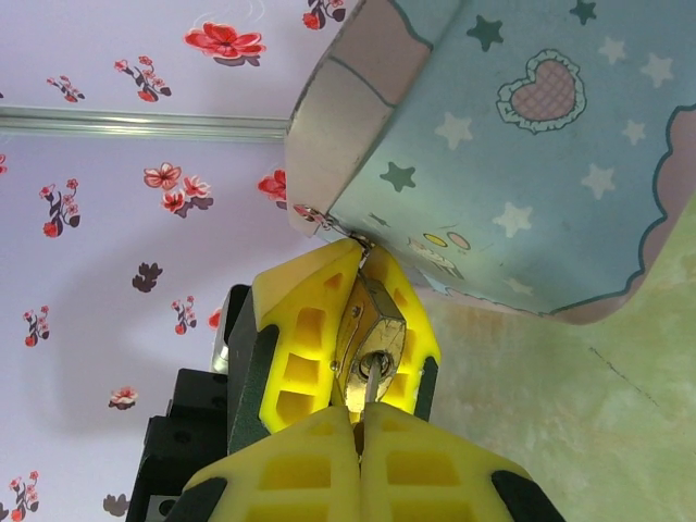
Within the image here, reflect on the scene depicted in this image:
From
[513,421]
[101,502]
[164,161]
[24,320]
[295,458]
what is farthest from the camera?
[164,161]

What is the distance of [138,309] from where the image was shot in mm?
753

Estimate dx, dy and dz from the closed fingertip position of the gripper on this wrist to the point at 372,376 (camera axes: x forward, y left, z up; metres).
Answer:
(0.020, -0.004, 0.006)

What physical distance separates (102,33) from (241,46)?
0.20 metres

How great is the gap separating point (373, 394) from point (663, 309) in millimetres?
111

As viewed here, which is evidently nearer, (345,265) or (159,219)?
(345,265)

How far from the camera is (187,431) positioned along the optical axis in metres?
0.15

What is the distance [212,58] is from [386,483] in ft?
2.48

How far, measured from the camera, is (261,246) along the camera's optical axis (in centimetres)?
80.9

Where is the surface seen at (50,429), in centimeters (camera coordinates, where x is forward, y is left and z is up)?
(68.8, 49.4, -27.5)

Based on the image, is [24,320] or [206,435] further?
[24,320]

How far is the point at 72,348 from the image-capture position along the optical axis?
28.47 inches

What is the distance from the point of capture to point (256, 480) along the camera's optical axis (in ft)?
0.21

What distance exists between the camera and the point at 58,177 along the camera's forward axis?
794 mm

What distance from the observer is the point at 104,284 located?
75.7 cm

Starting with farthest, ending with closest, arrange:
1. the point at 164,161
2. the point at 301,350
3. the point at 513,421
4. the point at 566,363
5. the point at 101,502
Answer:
the point at 164,161 → the point at 101,502 → the point at 513,421 → the point at 566,363 → the point at 301,350

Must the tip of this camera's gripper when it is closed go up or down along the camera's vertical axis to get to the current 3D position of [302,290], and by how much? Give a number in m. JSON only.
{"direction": "up", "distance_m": 0.028}

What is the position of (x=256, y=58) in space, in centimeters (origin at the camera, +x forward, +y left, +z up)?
(68.6, 15.5, 33.2)

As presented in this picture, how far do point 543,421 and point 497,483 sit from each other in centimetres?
18.4

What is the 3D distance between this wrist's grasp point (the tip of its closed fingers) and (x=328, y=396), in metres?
0.03

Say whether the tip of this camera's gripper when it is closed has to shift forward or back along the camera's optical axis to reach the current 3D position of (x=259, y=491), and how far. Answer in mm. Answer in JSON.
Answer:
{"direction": "back", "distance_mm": 32}

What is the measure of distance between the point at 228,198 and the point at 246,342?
2.443ft

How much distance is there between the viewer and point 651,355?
0.498 feet

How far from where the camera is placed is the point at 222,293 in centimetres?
77.8

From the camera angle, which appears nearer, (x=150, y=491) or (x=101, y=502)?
(x=150, y=491)

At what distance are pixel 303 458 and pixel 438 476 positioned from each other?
0.02 m

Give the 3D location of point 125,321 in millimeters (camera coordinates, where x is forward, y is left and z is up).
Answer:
(745, 399, -105)
